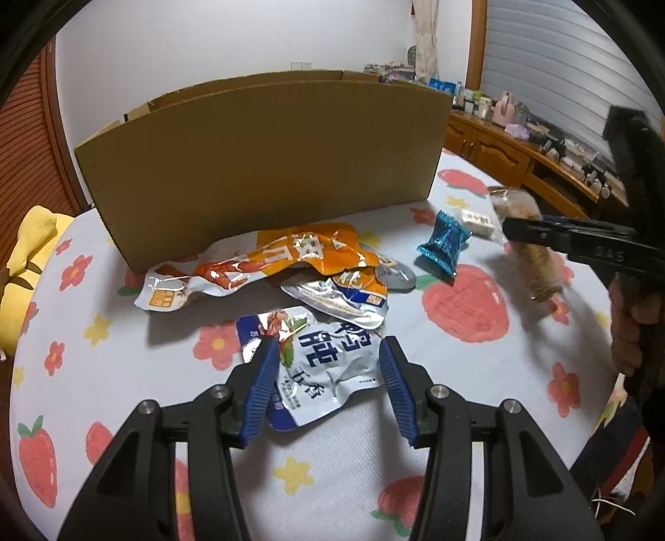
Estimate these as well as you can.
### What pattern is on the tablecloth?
It has red strawberries with red and yellow flowers on a white background.

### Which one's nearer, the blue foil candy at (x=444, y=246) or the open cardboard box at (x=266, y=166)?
The open cardboard box

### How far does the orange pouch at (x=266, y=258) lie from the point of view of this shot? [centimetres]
16.5 centimeters

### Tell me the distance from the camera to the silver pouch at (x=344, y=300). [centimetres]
15.0 centimeters

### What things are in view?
A cardboard box, several snack packets, a table with a tablecloth, two black grippers, a yellow plush-looking item, and a cluttered wooden counter.

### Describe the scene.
Several shiny snack packets lie on a covered table in front of a large cardboard box. Black gripper fingers with blue pads reach in from the bottom, and another black gripper on the right holds a clear packet with something brown inside. A wooden counter with assorted items stands by a window in the background.

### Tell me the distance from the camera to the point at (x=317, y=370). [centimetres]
12.0 centimeters

